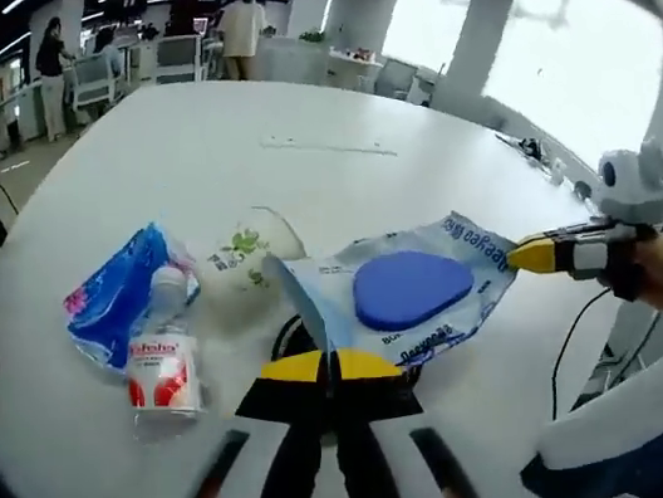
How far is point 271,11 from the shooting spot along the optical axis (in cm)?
388.0

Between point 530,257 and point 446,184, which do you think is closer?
point 530,257

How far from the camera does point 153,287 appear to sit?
171 millimetres

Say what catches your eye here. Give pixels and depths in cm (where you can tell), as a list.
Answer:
- water bottle (162,369)
- sleeve (661,400)
- paper cup (249,249): 19.4 cm
- blue packet (114,299): 15.9 cm
- white table (335,123): 60.2 cm
- clear plastic bag (472,257)

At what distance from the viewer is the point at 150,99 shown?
56.5 cm

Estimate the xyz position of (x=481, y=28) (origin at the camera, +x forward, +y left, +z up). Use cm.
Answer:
(181.2, -169.9, 242.3)

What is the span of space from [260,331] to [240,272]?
0.060 meters

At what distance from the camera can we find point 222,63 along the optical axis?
2082 millimetres

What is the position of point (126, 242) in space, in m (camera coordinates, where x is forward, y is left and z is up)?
(0.235, 0.233, 0.004)

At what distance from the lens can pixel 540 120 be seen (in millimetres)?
1651

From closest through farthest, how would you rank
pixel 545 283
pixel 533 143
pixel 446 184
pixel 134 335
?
pixel 134 335
pixel 545 283
pixel 446 184
pixel 533 143

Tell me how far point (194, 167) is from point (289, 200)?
6.59 inches

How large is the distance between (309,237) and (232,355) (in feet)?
0.527

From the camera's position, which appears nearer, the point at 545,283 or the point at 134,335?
the point at 134,335

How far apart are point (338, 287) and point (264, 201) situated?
0.198 m

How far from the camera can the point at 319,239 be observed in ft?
1.005

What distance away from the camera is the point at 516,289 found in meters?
0.314

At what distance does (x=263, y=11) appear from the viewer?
1772 mm
